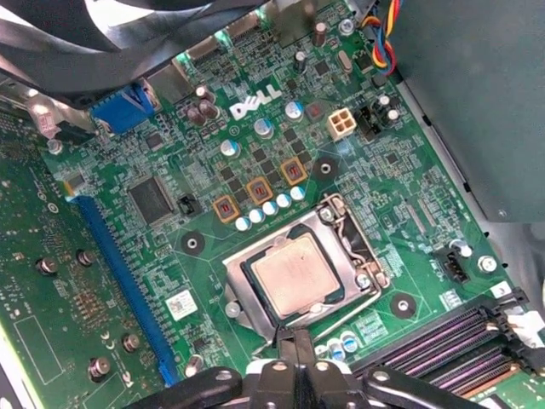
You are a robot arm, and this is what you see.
[request] I'd like to know the distance between the silver-framed socket at (341, 256) and the green motherboard at (128, 297). I need it in centimetres. Answer in a sentence.
[reply] I get 10.3 centimetres.
[request] From where the camera sits, does the silver-framed socket at (341, 256) lie nearer than the fan at (128, 25)?
[reply] No.
[request] Give the depth of the surface at (486, 100) relative to the camera. I need it in centimetres. Tell me briefly.
[reply] 12.6 centimetres.
[request] how far apart the fan at (128, 25) and the surface at (181, 111)
I need it in centimetres. Tell me briefly.
[reply] Around 5.9 centimetres, point to point.
[request] How long would a straight line from the surface at (437, 336) to the cpu at (289, 275) be? I need it in centimetres. Answer in a sentence.
[reply] They're about 7.4 centimetres apart.
